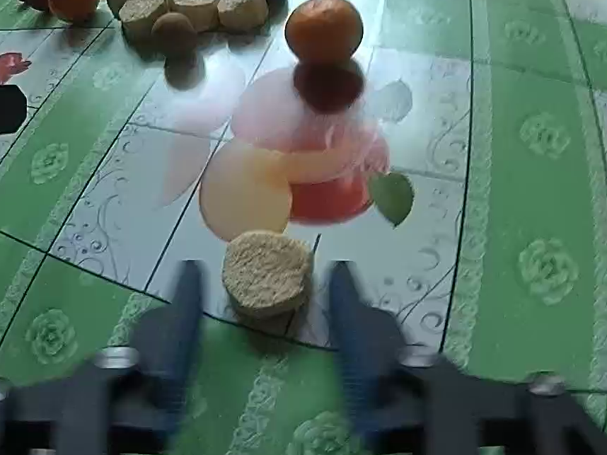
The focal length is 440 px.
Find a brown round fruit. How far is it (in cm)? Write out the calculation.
Position in the image: (326, 27)
Opposite edges: (285, 30), (362, 30)
Span in pixels = 362 - 285 = 77 px
Real span ≈ 3.3 cm
Distance = focal length * real span / span in pixels = 440 * 3.3 / 77 = 18.9 cm
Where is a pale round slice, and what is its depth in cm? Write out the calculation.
Position in the image: (267, 267)
Opposite edges: (222, 274), (310, 274)
Span in pixels = 310 - 222 = 88 px
Real span ≈ 2.6 cm
Distance = focal length * real span / span in pixels = 440 * 2.6 / 88 = 13.0 cm
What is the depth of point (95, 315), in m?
0.139
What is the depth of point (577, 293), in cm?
11.2
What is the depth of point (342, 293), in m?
0.104
